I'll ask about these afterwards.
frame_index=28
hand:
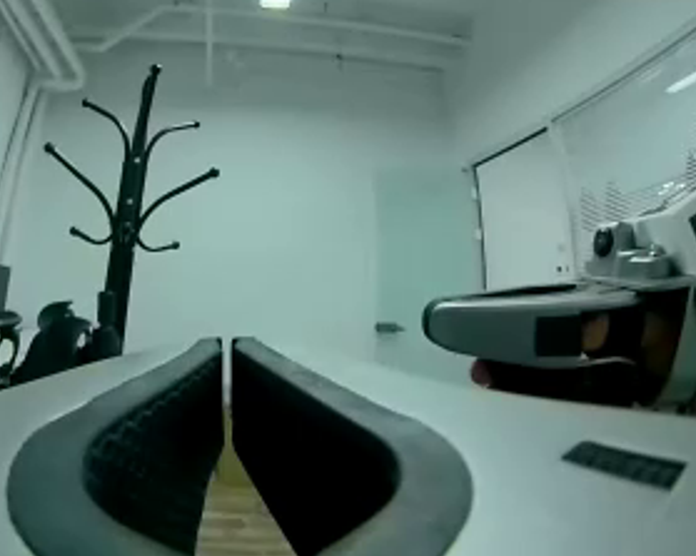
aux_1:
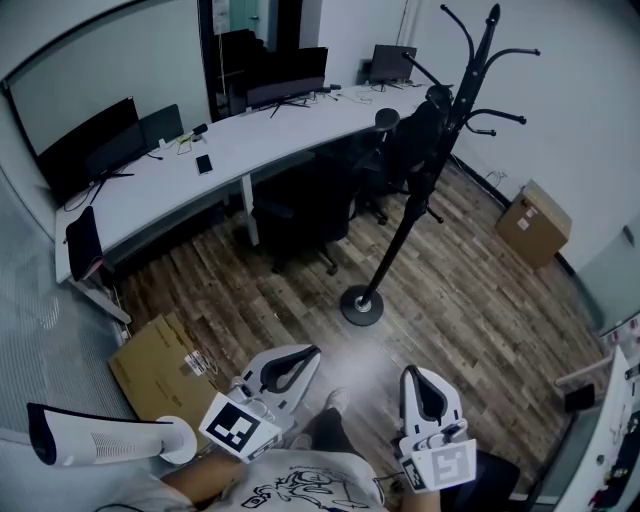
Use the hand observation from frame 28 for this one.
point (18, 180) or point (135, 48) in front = point (18, 180)
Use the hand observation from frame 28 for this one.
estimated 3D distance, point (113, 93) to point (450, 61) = 3.39 m
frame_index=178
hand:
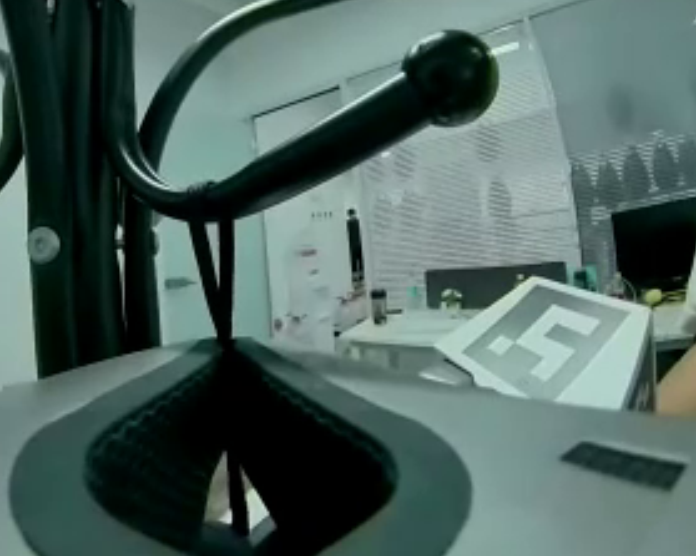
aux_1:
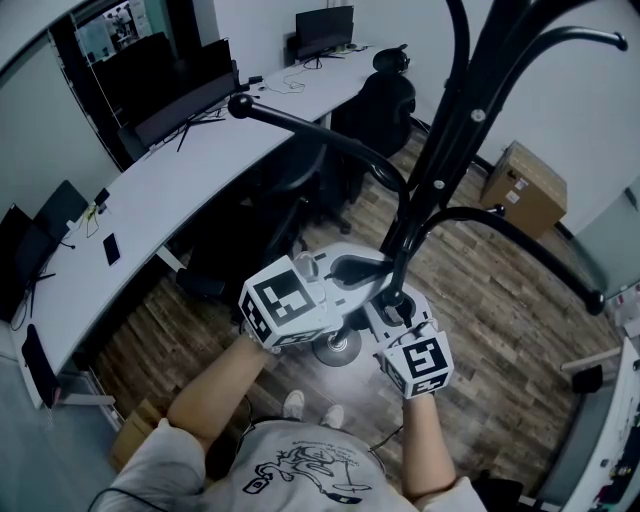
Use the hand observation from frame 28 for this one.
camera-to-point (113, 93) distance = 2.58 m
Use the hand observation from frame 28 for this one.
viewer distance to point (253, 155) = 3.05 m
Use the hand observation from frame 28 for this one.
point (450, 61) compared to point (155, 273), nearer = point (155, 273)
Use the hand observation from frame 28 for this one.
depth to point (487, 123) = 3.26 m
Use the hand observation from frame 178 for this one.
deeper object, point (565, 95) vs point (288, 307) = point (288, 307)
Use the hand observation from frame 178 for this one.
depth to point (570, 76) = 2.01 m
